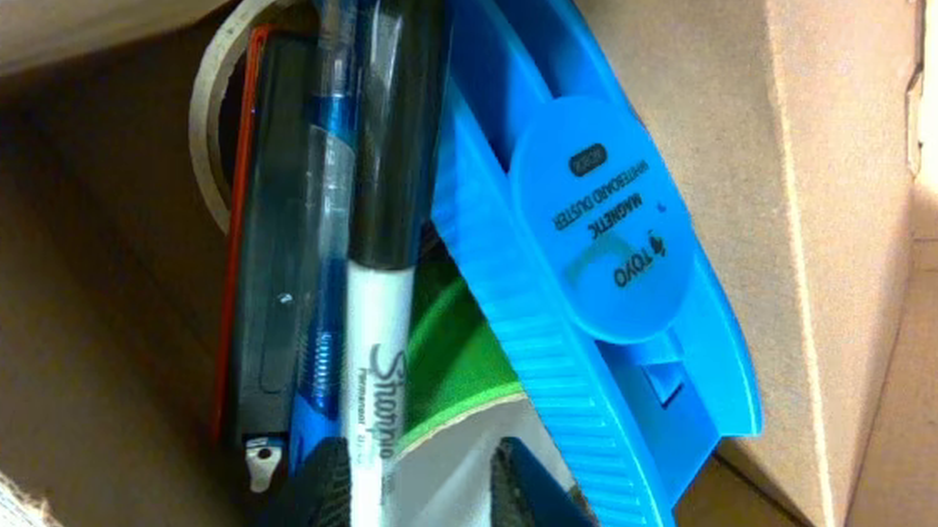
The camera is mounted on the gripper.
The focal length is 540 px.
sideways + vertical offset from gripper axis to the blue plastic case at (558, 212)
a) 2.6 centimeters to the left / 3.6 centimeters down
b) 2.6 centimeters to the right / 3.6 centimeters down
c) 2.6 centimeters to the right / 3.6 centimeters up
d) 2.6 centimeters to the left / 3.6 centimeters up
Answer: c
Does the hand's line of travel pass the blue pen at (315, 406) at a distance of 1.1 centimeters or less?
a) Yes
b) No
Answer: b
Tool tip moves 0.9 centimeters along its heading. Still short of the blue pen at (315, 406) afterwards?
a) Yes
b) No
Answer: a
If the gripper moves 7 centimeters in the direction it points, is it still short of the blue plastic case at (558, 212), or not?
a) No
b) Yes
Answer: a
